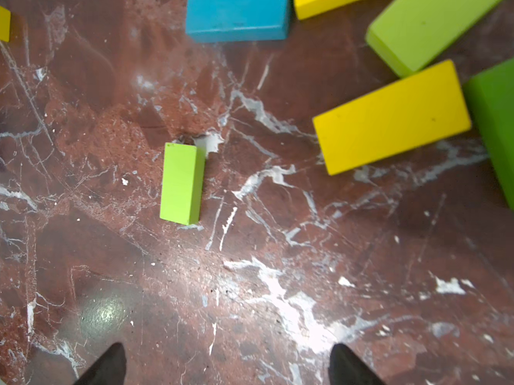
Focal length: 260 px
I need the distance between the fingertips and the blue block near [238, 8]. (in millimetres) Return JSON.
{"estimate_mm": 161}
Measure the sideways offset of the yellow block near [413, 112] from the jaws. (in millimetres) Return JSON. Count right as positive.
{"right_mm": 86}
Find the gripper-frame vertical offset from the pointing axis to the yellow block near [413, 112]. (in millimetres) Return JSON. Count up as positive.
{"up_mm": 70}
How far in front of the end effector tip, along its axis, is the yellow block near [413, 112]? (in millimetres) Return JSON.
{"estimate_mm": 64}
